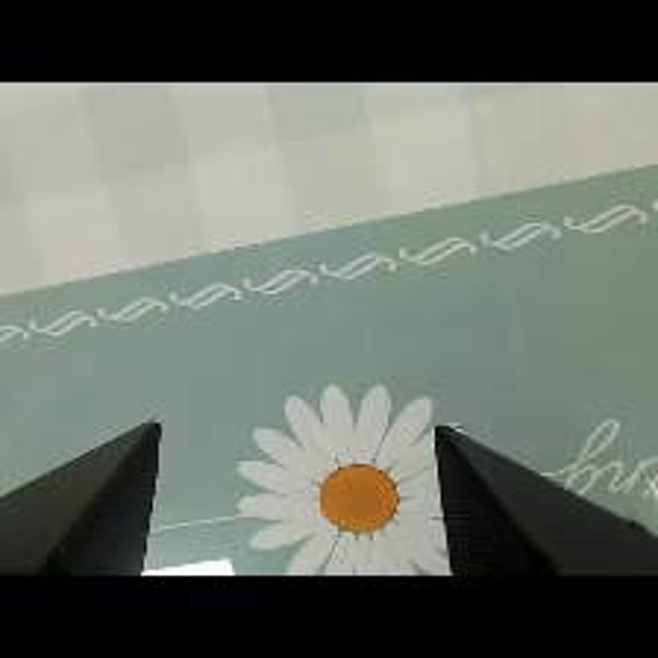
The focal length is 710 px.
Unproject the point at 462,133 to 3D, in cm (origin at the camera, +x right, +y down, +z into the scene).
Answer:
(6.5, -8.6, 29.2)

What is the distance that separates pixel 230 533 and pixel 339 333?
4.66 inches

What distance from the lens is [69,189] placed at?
312 mm

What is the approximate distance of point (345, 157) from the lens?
29.9 centimetres

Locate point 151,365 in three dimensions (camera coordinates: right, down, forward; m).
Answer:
(-0.073, 0.012, 0.333)

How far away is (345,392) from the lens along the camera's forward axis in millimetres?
328

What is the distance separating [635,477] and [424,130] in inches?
7.35

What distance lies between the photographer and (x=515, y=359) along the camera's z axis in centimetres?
31.8

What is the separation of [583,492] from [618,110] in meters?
0.171

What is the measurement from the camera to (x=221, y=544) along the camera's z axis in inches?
14.08

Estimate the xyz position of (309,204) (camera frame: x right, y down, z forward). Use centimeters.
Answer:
(0.2, -5.9, 30.5)

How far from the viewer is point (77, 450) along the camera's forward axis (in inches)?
13.76

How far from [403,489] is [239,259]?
0.441ft

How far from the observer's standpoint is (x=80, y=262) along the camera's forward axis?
0.321 meters

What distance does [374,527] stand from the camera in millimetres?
346

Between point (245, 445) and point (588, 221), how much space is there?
185mm

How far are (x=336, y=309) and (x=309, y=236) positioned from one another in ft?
0.115

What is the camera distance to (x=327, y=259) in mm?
312
